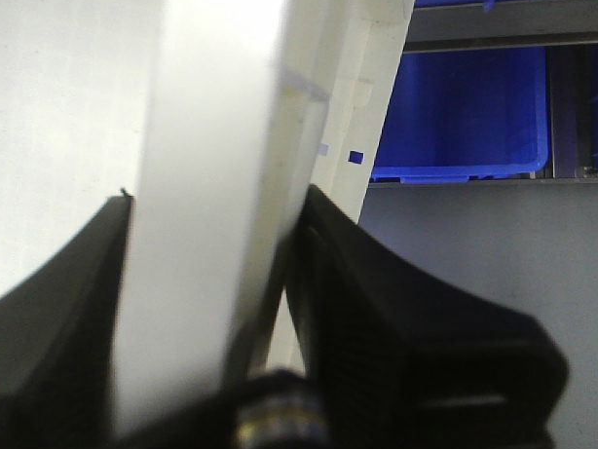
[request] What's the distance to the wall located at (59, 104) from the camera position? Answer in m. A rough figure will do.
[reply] The distance from the camera to the wall located at (59, 104) is 0.30 m.
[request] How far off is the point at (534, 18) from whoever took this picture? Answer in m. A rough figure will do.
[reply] Seen from the camera, the point at (534, 18) lies at a depth of 0.39 m.
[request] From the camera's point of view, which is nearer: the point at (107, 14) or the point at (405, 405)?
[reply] Measured from the camera, the closer of the point at (107, 14) and the point at (405, 405) is the point at (405, 405).
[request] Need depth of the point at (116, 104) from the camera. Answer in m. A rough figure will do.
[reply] The point at (116, 104) appears at a camera distance of 0.30 m.
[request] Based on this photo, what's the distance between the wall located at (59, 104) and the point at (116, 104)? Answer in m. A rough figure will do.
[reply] The 3D distance between the wall located at (59, 104) and the point at (116, 104) comes to 0.04 m.
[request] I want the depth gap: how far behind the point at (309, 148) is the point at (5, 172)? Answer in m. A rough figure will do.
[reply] Measured from the camera, the point at (5, 172) sits behind the point at (309, 148) by 0.21 m.
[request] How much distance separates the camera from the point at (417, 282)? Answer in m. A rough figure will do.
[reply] The estimated depth of the point at (417, 282) from the camera is 0.08 m.
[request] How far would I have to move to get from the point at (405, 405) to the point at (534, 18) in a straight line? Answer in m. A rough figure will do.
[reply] The straight-line distance between the point at (405, 405) and the point at (534, 18) is 0.42 m.
